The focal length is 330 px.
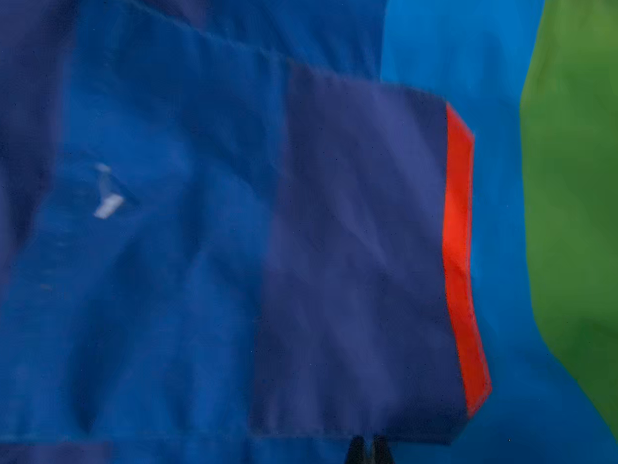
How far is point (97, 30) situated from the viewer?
0.115 meters

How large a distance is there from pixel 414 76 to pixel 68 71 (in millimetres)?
113

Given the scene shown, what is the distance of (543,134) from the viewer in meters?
0.125

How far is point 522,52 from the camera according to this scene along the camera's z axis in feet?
0.449

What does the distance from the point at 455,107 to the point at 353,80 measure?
4.2cm

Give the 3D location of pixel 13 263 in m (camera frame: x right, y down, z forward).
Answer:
(-0.072, 0.008, 0.096)

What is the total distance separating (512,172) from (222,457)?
138 mm

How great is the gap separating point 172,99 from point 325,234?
0.061 meters

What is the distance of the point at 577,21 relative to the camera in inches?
5.41

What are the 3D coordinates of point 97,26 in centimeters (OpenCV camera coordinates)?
(-6.1, -5.6, 11.5)

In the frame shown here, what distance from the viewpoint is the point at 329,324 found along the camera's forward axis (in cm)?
11.2

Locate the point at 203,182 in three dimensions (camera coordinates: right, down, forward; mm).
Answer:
(-31, -14, 109)

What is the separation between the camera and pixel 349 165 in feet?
0.390

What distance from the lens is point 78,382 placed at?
0.304ft

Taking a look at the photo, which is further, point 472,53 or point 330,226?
point 472,53

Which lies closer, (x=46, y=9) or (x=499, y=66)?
(x=46, y=9)

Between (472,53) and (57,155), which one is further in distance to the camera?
(472,53)

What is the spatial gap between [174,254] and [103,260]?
0.055 ft

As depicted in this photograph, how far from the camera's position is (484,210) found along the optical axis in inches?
4.72

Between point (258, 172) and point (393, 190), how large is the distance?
47 millimetres

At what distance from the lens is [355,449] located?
81 mm
